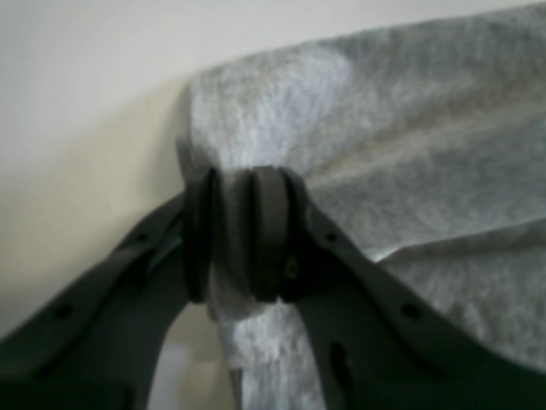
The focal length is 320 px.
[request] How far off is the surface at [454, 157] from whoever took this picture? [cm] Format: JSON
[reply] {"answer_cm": 13}
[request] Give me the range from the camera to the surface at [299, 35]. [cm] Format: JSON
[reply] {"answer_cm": 15}
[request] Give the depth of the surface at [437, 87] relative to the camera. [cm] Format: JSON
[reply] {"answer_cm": 14}
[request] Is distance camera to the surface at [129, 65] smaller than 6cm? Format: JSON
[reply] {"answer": false}
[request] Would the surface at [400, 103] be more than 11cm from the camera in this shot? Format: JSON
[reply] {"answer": true}
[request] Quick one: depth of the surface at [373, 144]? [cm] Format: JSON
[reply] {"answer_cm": 14}
